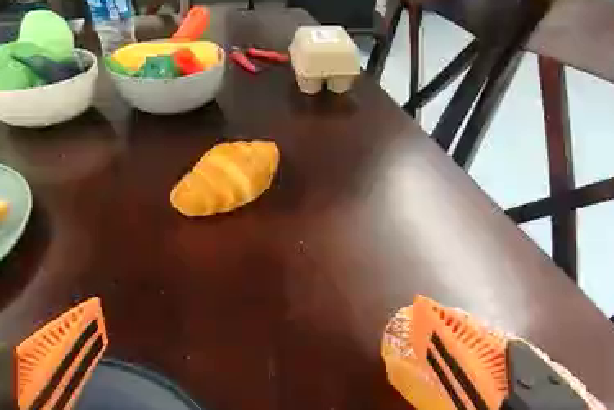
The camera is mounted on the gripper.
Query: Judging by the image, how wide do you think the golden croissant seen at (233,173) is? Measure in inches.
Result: 2.6 inches.
